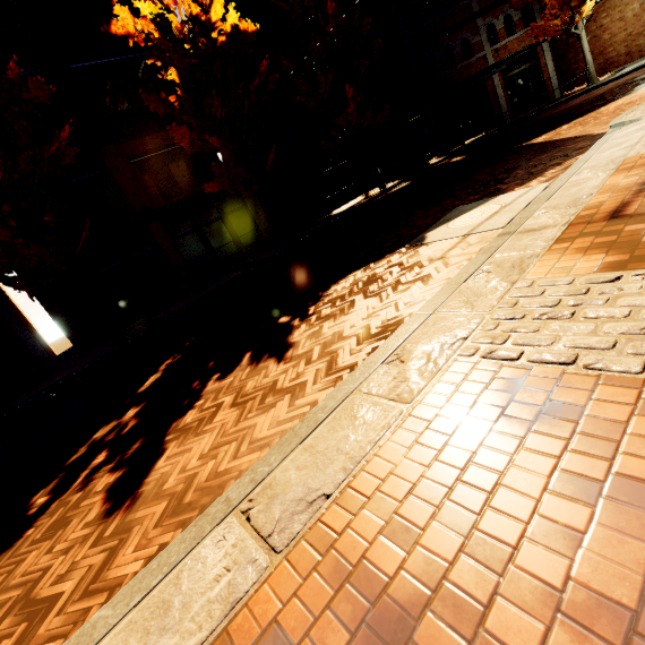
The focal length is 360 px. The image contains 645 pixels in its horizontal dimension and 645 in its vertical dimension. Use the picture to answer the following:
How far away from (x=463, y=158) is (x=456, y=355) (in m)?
16.6

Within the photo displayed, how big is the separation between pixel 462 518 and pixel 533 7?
27885 millimetres

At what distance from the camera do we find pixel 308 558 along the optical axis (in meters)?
1.97

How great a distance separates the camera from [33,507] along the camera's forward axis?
4534 millimetres

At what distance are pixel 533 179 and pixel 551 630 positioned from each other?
795 centimetres

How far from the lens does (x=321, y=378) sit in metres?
3.93

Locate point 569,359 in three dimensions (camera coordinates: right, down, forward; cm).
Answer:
(157, 23, 225)

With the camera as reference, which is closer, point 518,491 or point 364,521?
point 518,491

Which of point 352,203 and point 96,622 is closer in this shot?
point 96,622

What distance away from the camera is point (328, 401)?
3158 mm

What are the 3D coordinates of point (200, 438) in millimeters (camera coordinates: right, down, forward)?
(-1311, 1252, 4042)

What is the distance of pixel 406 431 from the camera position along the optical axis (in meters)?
2.43

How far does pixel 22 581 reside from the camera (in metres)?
3.30

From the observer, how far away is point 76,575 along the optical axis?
2999 mm

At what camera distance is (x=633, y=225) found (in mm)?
3370

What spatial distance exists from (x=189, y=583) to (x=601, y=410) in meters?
2.48

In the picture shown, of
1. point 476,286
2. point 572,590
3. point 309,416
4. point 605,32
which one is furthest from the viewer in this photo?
point 605,32

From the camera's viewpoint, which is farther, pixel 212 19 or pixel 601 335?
pixel 212 19

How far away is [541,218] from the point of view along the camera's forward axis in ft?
15.1

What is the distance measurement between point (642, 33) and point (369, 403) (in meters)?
26.7

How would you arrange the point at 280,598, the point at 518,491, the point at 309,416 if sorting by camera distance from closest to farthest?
the point at 518,491, the point at 280,598, the point at 309,416

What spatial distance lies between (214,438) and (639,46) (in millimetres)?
27395

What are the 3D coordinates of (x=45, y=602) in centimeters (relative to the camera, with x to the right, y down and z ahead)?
(-207, 210, 290)
